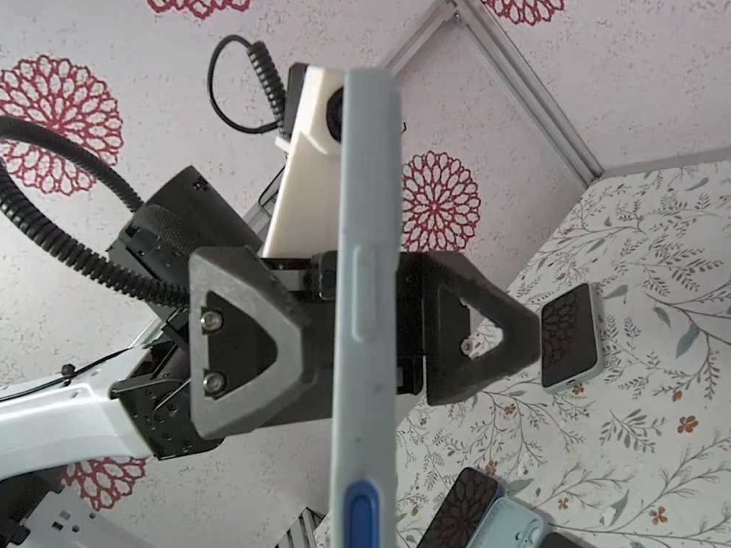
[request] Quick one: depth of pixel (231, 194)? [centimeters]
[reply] 74.8 cm
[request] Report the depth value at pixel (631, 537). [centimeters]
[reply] 37.6 cm
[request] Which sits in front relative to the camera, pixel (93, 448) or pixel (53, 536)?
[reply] pixel (93, 448)
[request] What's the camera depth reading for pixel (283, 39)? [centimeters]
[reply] 75.5 cm
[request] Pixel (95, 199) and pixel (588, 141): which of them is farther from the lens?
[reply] pixel (588, 141)
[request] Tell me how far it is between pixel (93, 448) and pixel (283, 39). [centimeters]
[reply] 62.0 cm
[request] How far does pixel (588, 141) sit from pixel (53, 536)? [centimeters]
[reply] 88.1 cm
